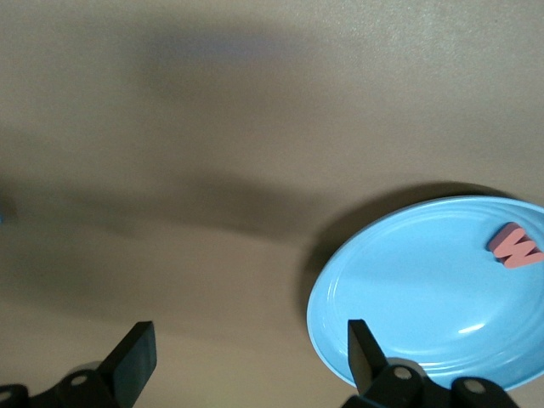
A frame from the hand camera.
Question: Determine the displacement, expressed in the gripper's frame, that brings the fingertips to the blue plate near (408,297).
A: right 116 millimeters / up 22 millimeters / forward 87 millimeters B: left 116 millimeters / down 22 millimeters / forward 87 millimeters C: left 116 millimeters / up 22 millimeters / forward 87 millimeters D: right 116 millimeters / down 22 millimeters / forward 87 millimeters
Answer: D

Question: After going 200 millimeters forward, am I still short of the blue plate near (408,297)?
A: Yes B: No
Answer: B

